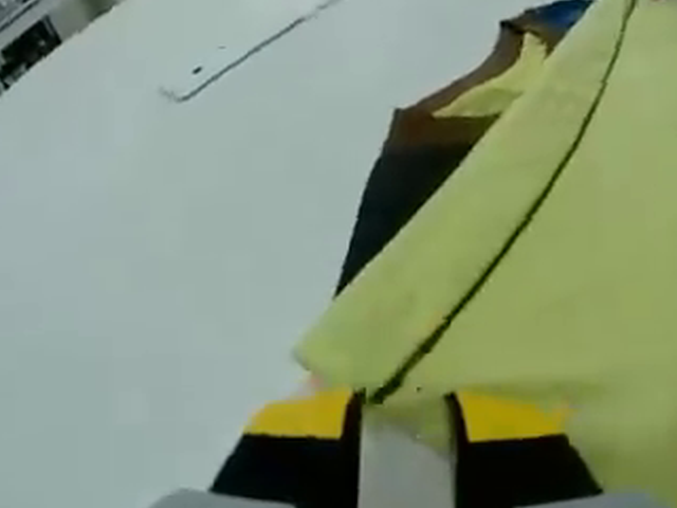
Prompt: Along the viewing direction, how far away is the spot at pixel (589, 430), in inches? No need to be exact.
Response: about 4 in

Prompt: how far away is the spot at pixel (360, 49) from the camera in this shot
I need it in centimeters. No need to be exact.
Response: about 29 cm

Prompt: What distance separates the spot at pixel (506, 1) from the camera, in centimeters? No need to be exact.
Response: about 29 cm

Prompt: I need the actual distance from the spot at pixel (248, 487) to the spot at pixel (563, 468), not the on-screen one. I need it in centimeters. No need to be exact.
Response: about 6 cm

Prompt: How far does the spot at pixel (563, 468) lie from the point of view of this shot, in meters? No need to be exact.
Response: about 0.07 m

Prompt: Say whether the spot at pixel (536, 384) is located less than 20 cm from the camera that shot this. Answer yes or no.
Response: yes

